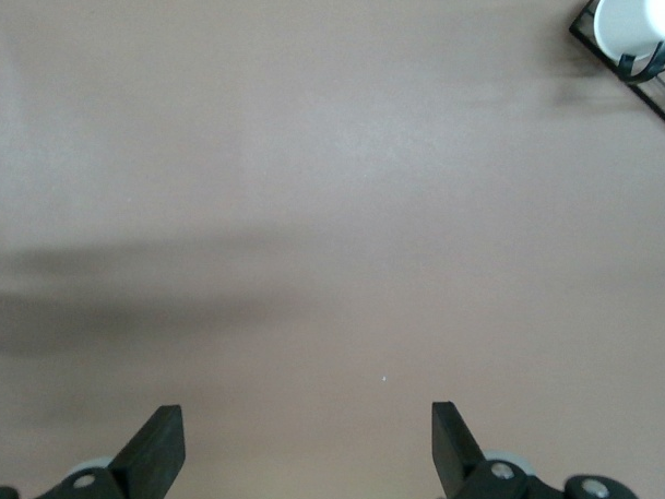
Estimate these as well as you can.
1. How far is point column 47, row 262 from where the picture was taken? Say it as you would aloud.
five hundred seventy-nine millimetres
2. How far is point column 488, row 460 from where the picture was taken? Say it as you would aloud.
one hundred seven millimetres
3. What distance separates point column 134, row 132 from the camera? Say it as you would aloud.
five hundred fifty-four millimetres
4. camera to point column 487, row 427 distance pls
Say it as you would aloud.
six hundred fifty-five millimetres
